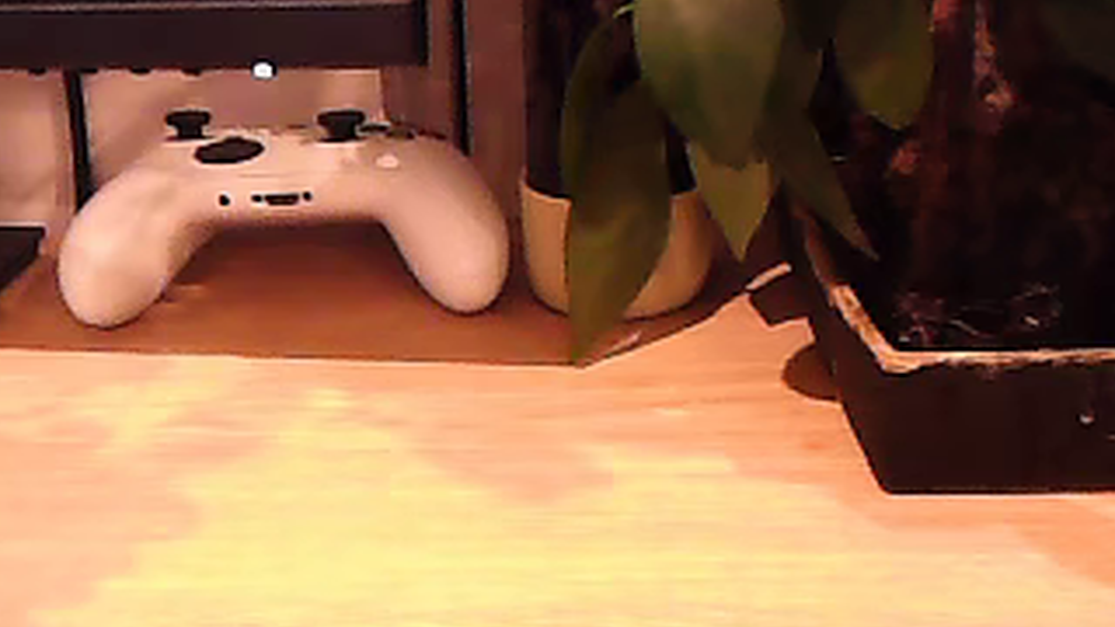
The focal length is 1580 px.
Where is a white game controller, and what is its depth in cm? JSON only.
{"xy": [339, 172], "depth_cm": 56.4}
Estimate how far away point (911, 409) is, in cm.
42.1
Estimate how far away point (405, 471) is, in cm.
46.6
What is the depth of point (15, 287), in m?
0.601
